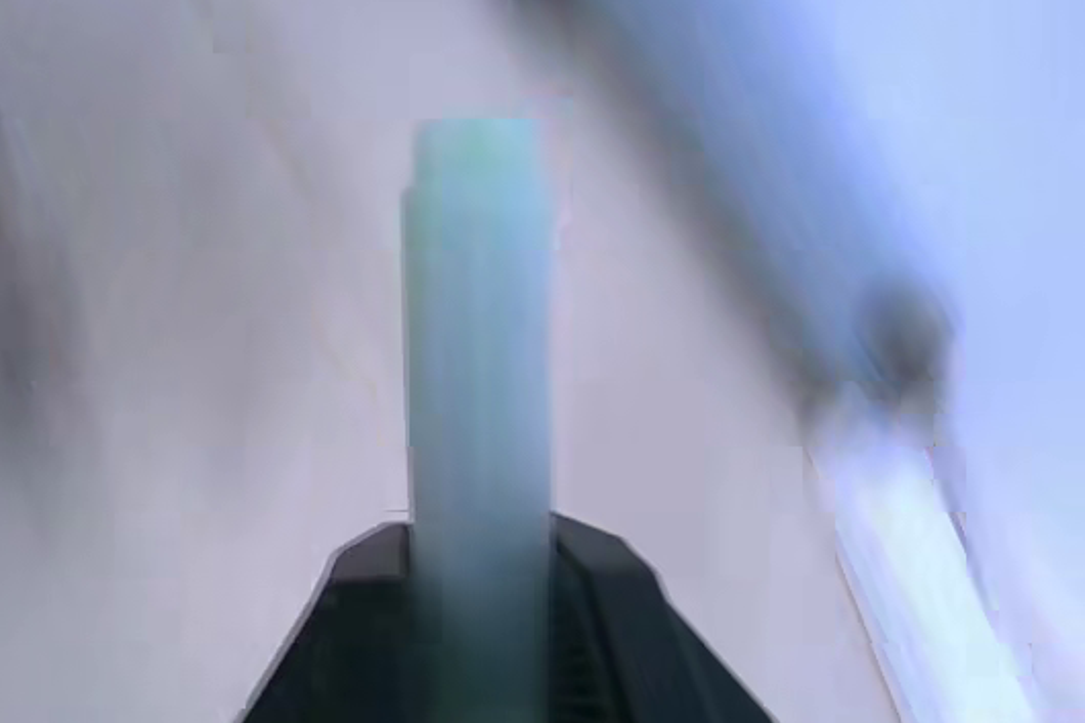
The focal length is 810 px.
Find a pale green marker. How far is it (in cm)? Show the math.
Location: (475, 211)
Edge pixels: (411, 546), (549, 545)
Span in pixels = √((549 - 411)² + (546 - 545)²) = 138 px
True span ≈ 1.4 cm
Distance = focal length · true span / span in pixels = 810 · 1.4 / 138 = 8.2 cm
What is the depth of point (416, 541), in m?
0.082
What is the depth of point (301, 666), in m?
0.068
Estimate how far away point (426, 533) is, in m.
0.082
